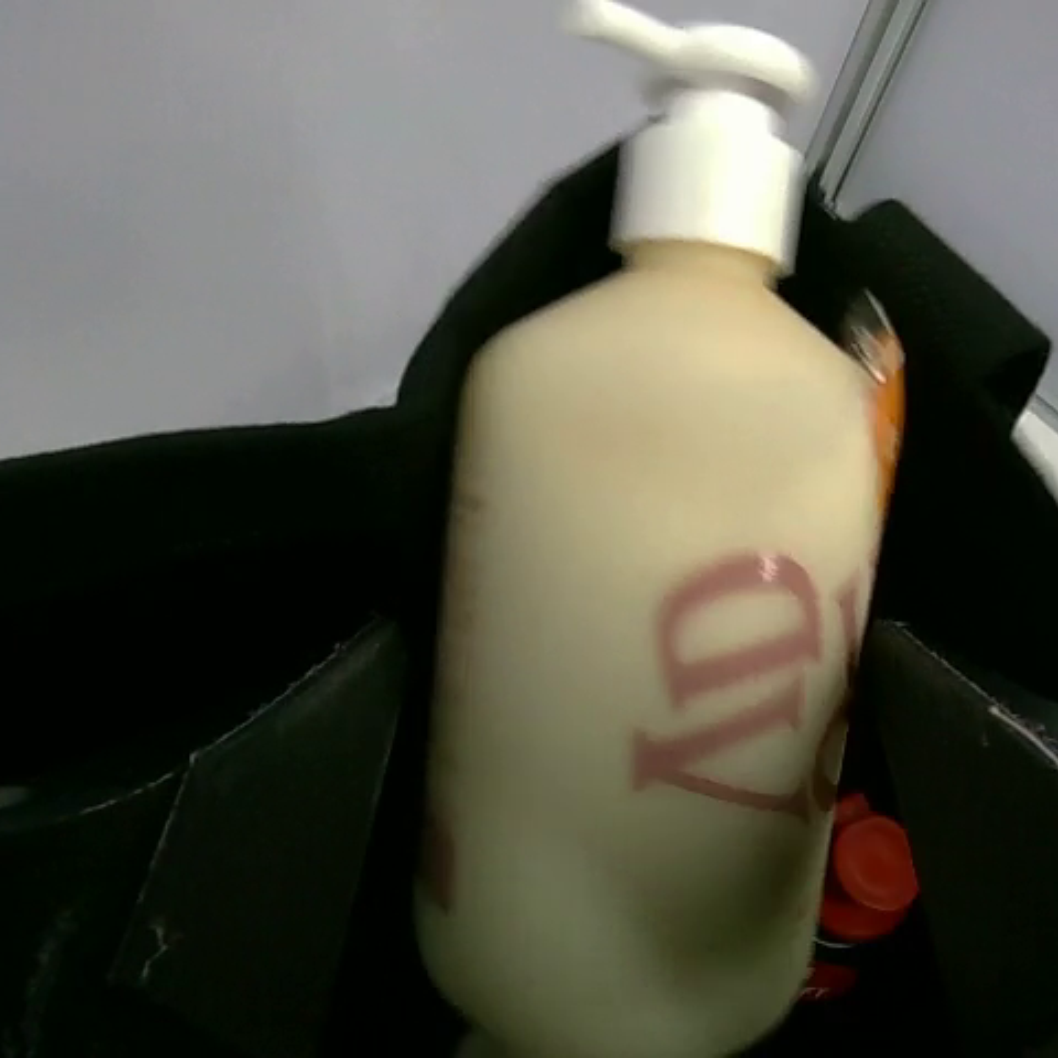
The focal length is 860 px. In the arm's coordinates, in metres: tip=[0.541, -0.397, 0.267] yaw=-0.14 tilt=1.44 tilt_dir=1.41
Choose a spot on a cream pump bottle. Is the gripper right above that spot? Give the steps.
Cream pump bottle: at (649, 508)
Where the gripper would land: (640, 648)
Gap right in the picture: about -0.006 m
Gap up in the picture: about 0.002 m
Picture right, in the arm's axes = (cos(yaw), sin(yaw)) = (cos(-0.14), sin(-0.14)) = (0.990, -0.140)
Picture up, in the arm's axes = (-sin(yaw), cos(yaw)) = (0.140, 0.990)
Move = gap right * picture right + gap up * picture up = -0.006 * (0.990, -0.140) + 0.002 * (0.140, 0.990) = (-0.006, 0.003) m
New position = tip + move = (0.541, -0.397) + (-0.006, 0.003) = (0.535, -0.394) m
Length of the move = sqrt((-0.006)^2 + 0.003^2) = 0.007 m
Lined up (within 0.02 m)? 0.007 < 0.02, so yes
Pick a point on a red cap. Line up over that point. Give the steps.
Red cap: at (858, 867)
Where the gripper would land: (640, 648)
Gap right in the picture: about 0.057 m
Gap up in the picture: about -0.024 m
Picture right, in the arm's axes = (cos(yaw), sin(yaw)) = (cos(-0.14), sin(-0.14)) = (0.990, -0.140)
Picture up, in the arm's axes = (-sin(yaw), cos(yaw)) = (0.140, 0.990)
Move = gap right * picture right + gap up * picture up = 0.057 * (0.990, -0.140) + (-0.024) * (0.140, 0.990) = (0.053, -0.032) m
New position = tip + move = (0.541, -0.397) + (0.053, -0.032) = (0.594, -0.429) m
Length of the move = sqrt(0.053^2 + (-0.032)^2) = 0.062 m
Lined up already (within 0.02 m)? 0.062 >= 0.02, so no
